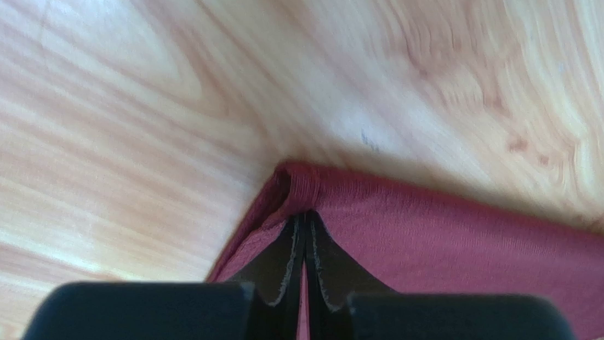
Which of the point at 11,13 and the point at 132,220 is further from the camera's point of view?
the point at 132,220

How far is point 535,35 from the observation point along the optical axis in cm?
10.8

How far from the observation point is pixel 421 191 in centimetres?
15.5

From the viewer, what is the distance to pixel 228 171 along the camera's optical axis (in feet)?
0.42

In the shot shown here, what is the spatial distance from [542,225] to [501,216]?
37mm

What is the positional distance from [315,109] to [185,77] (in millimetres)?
40

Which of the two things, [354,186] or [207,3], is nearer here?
[207,3]

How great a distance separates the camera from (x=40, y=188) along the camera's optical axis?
0.390ft

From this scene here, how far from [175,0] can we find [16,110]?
55mm

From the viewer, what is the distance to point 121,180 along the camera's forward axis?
0.402ft

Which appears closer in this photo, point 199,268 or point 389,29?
point 389,29

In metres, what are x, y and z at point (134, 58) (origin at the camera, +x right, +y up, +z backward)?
(-0.044, 0.029, -0.093)

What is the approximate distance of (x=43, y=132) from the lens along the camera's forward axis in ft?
0.34

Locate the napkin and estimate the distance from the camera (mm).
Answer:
[461, 236], 187 mm

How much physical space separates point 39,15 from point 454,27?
10.6 cm

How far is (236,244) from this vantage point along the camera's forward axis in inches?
6.14

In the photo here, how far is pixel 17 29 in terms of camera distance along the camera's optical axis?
0.08 m

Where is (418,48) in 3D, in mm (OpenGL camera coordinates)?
(34, 36, -104)
